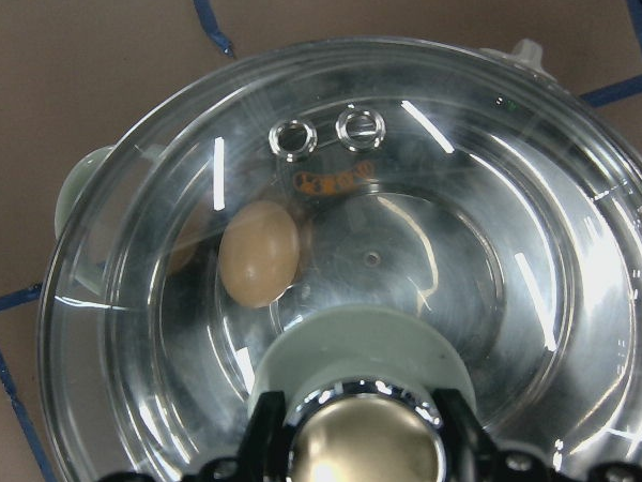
<question>Point (548, 18) is less than 10 cm from camera, true? Answer in JSON.</question>
<answer>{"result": false}</answer>
<question>What depth does the camera see point (427, 363) at (centimeters)? Answer in JSON.</question>
<answer>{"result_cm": 15.5}</answer>
<question>What is the depth value of point (178, 39) (centimeters)? Answer in JSON.</question>
<answer>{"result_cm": 31.5}</answer>
<question>Can you tell me whether point (0, 93) or point (590, 161) is closer to the camera? Answer in JSON.</question>
<answer>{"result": "point (590, 161)"}</answer>
